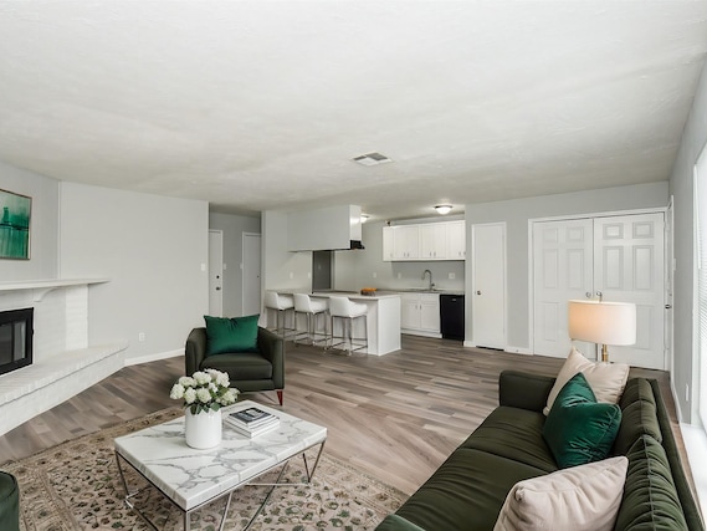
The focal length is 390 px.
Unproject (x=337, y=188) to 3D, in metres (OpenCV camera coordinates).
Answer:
(-0.22, -1.00, 5.06)

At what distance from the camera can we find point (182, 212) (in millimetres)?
5657

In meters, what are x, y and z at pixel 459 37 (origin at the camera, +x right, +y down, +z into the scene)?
(0.48, -1.05, 1.82)

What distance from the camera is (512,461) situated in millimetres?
1810

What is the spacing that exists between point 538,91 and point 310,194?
3.54 m

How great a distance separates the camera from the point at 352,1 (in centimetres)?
155

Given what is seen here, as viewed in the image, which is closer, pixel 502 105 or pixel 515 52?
pixel 515 52

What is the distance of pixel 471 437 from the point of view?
2.13m

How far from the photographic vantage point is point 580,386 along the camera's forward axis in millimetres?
2046

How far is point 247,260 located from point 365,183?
13.4 ft

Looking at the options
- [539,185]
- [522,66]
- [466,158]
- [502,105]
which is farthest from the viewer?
[539,185]

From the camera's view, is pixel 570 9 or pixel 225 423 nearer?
pixel 570 9

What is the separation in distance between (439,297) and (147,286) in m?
4.93

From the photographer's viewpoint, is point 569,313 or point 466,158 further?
point 466,158

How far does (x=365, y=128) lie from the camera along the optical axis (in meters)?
2.94

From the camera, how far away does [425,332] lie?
754 centimetres

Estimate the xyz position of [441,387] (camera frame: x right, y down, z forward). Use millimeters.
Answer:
(958, 1333, 4301)

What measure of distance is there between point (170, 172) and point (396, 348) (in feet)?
13.5

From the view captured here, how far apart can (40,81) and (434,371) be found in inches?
183

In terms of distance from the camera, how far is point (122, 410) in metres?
3.47

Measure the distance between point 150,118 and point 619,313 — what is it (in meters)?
3.39

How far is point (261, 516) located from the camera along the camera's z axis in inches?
80.3

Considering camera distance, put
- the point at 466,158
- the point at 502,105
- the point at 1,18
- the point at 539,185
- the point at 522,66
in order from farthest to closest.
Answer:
the point at 539,185 > the point at 466,158 > the point at 502,105 > the point at 522,66 > the point at 1,18
